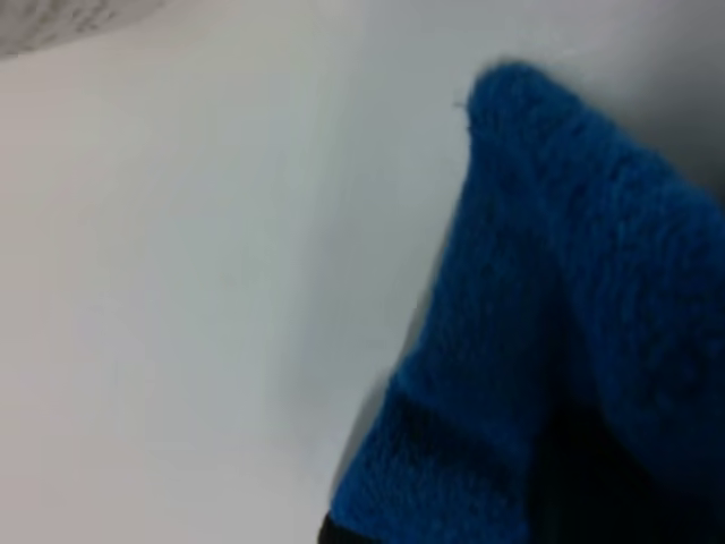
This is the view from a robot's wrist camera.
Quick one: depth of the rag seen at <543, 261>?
Roughly 0.122 m from the viewpoint.

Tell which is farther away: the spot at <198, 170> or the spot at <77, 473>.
The spot at <77, 473> is the farther one.

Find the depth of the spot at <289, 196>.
It's 0.135 m away.

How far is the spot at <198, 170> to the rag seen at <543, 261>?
About 0.068 m.

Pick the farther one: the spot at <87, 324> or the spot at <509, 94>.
That's the spot at <87, 324>.

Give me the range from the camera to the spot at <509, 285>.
The camera is 0.125 m from the spot at <509, 285>.

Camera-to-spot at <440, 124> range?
Roughly 0.124 m.

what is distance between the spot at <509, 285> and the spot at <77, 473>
Approximately 0.117 m.

